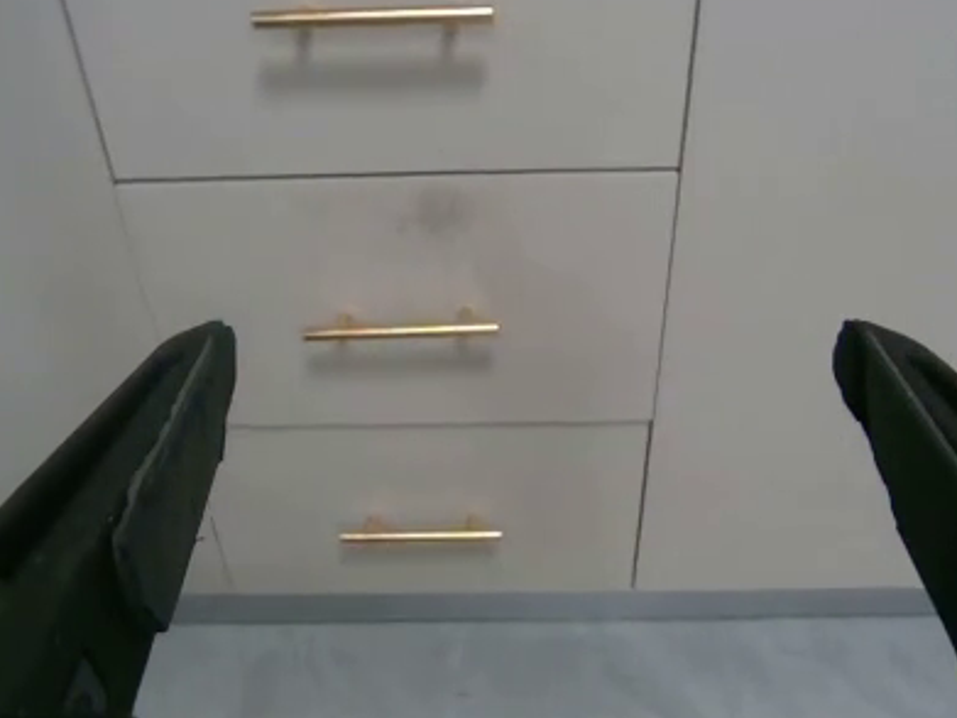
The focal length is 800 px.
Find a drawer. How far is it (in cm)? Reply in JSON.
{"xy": [537, 91], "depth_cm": 51.5}
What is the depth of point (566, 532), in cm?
74.6
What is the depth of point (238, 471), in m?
0.705
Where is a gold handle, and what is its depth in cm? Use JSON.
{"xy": [449, 15], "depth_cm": 47.7}
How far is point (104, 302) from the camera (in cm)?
60.6
